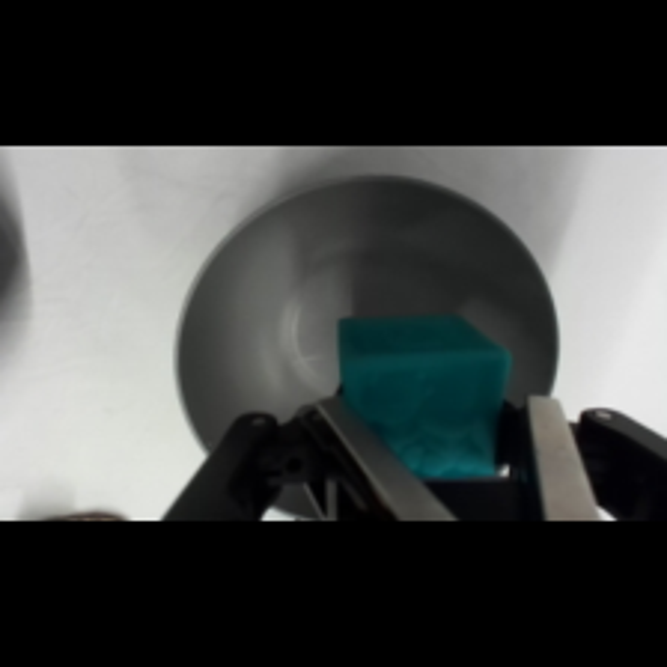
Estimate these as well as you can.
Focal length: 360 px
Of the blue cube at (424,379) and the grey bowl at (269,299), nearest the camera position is the blue cube.
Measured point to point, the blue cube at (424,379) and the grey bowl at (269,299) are twelve centimetres apart.
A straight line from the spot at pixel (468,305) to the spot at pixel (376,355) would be eleven centimetres long.
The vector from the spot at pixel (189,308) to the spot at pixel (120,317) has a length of nine centimetres.
